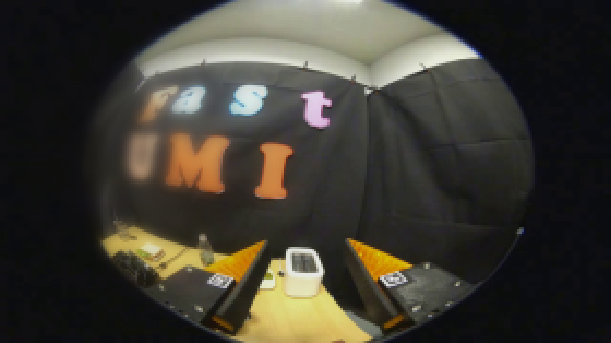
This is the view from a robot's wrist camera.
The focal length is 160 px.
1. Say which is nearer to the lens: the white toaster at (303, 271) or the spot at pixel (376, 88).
In the comparison between the white toaster at (303, 271) and the spot at pixel (376, 88), the closer to the camera is the white toaster at (303, 271).
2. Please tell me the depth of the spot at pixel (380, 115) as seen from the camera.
The spot at pixel (380, 115) is at a depth of 87.0 centimetres.
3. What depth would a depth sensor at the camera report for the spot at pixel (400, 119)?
The distance from the camera to the spot at pixel (400, 119) comes out to 70.9 centimetres.
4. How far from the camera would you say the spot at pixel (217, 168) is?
The distance from the camera to the spot at pixel (217, 168) is 64.8 centimetres.
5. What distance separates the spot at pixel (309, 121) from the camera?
The z-distance from the camera to the spot at pixel (309, 121) is 76.3 centimetres.
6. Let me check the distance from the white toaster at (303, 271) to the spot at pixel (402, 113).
The estimated distance from the spot at pixel (402, 113) to the white toaster at (303, 271) is 98.5 centimetres.
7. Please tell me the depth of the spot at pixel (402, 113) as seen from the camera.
The spot at pixel (402, 113) appears at a camera distance of 69.3 centimetres.
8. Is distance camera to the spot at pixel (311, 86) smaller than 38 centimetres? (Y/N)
N.
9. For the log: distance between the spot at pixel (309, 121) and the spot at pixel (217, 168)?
Measured in 3D, the distance from the spot at pixel (309, 121) to the spot at pixel (217, 168) is 53.7 centimetres.
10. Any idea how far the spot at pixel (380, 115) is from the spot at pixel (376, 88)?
In the real scene, the spot at pixel (380, 115) and the spot at pixel (376, 88) are separated by 29.1 centimetres, point to point.
